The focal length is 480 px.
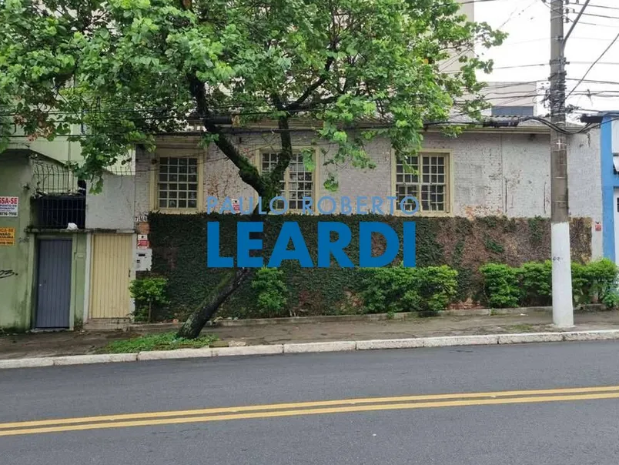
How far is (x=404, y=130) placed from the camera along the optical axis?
26.8ft

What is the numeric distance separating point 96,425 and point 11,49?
5.37 m

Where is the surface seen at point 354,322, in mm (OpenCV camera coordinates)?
(1120, 2229, 11907)

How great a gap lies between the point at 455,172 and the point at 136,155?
863cm

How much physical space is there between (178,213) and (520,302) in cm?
942

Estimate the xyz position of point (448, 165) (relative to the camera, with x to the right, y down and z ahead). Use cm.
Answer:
(392, -190, 1347)

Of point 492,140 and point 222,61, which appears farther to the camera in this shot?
point 492,140

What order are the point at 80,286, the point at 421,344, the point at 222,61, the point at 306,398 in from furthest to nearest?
the point at 80,286 > the point at 421,344 > the point at 222,61 > the point at 306,398

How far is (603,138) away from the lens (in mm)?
13610

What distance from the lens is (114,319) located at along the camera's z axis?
1207cm

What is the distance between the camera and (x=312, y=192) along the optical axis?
13100mm

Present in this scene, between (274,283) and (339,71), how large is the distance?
547 cm

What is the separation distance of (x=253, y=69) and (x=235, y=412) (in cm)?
484

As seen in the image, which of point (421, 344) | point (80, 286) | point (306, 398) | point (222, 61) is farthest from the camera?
point (80, 286)

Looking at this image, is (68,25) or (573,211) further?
(573,211)

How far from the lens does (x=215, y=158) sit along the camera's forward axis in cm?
1283

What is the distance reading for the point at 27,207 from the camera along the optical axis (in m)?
12.0

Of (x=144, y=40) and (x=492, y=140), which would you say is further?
(x=492, y=140)

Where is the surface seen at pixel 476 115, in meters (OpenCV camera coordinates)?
(3.74, -2.61, 10.69)

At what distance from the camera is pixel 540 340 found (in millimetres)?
9550

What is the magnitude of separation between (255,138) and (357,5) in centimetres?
497

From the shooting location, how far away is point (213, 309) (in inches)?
380

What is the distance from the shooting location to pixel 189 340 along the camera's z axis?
31.3 ft
